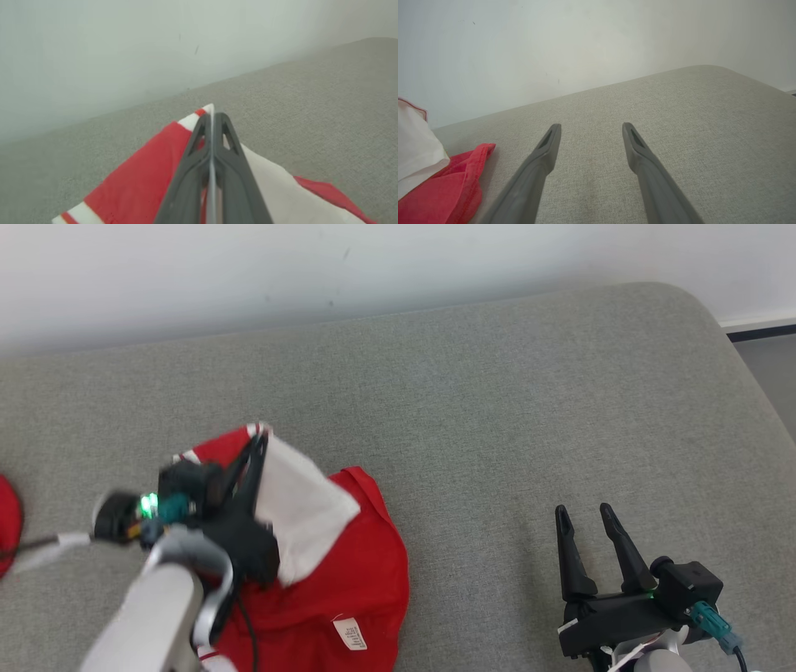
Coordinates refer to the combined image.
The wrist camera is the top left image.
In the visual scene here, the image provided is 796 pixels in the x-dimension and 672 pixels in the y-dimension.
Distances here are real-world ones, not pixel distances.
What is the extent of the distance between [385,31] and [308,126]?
68.6cm

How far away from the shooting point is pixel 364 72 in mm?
377

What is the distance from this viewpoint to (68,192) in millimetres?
227

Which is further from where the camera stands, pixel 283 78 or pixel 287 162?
pixel 283 78

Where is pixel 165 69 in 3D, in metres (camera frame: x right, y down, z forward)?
(-0.069, -0.090, 0.486)

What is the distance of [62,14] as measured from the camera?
36.6cm

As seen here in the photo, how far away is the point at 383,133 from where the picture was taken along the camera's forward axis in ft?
0.859

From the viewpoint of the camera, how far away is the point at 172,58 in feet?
1.572

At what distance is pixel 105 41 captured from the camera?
1.353 ft

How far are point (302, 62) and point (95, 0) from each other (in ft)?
1.245

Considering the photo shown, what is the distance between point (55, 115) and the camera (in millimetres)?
445

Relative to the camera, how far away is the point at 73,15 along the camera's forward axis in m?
0.372

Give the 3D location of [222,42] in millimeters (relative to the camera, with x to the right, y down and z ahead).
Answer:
(51, -152, 505)

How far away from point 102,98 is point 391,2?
843mm

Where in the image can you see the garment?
(133, 198)

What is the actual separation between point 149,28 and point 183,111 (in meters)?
0.201

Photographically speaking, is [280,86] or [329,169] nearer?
[329,169]

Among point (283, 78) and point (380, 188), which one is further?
point (283, 78)
